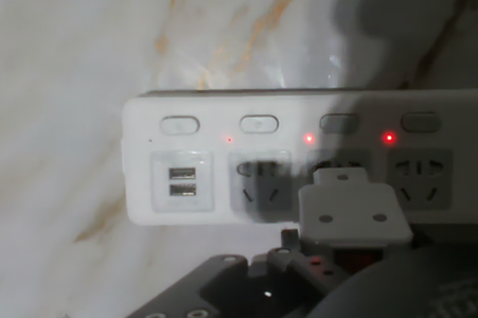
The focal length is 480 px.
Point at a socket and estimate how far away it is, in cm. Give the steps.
Position in the image: (419, 165)
Endpoints: (387, 179), (452, 179)
Apparent size = 452 - 387 = 65 px
Real size ≈ 3.4 cm
Depth = focal length × real size / apparent size = 480 × 3.4 / 65 = 25.1 cm
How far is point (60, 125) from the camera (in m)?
0.28
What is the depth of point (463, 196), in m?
0.25
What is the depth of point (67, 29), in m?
0.28
